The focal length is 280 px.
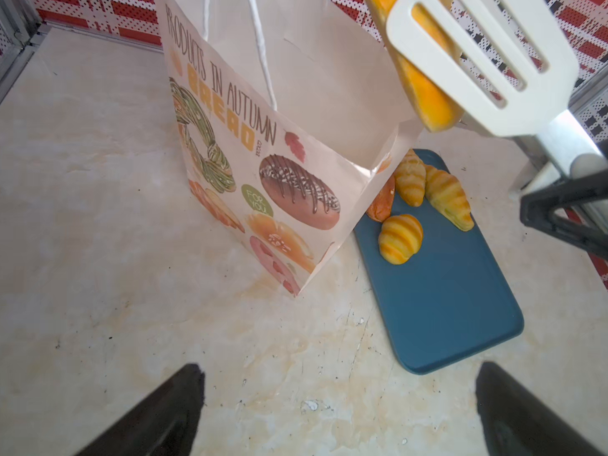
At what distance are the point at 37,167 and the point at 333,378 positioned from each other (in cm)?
45.1

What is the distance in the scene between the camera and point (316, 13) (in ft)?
0.84

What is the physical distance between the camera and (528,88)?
0.371ft

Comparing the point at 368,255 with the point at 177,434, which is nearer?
the point at 177,434

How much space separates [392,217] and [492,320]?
237mm

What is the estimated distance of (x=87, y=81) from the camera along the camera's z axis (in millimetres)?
482

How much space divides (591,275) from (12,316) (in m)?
0.96

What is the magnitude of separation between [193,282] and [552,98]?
0.38 metres

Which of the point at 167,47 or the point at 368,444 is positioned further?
the point at 368,444

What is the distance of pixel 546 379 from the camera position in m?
0.42

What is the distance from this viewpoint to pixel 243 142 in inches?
8.69

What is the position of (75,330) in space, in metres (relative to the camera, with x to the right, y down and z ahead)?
(-0.236, 0.100, 0.334)

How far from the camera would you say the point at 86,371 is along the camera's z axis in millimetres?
321

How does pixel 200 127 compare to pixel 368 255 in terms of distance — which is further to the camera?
pixel 368 255

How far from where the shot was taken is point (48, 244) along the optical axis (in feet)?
1.20

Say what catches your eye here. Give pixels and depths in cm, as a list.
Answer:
- dark-blue tray (453, 303): 44.2 cm

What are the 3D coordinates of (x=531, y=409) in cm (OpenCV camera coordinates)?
(5.7, 4.2, 6.5)

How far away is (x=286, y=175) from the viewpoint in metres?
0.21
